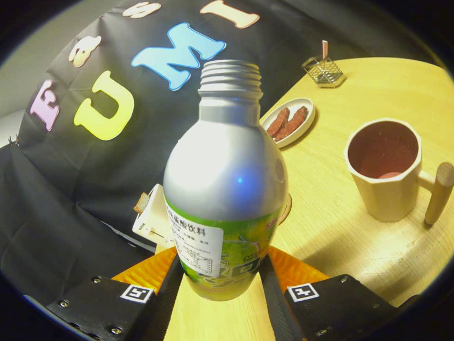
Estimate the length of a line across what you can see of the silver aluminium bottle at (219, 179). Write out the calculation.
True size ≈ 6.0 cm
Edge pixels: (163, 191), (285, 167)
Size in pixels = √((285 - 163)² + (191 - 167)²) = 124 px
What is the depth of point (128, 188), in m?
0.780
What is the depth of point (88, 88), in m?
0.562
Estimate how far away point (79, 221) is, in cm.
69.4
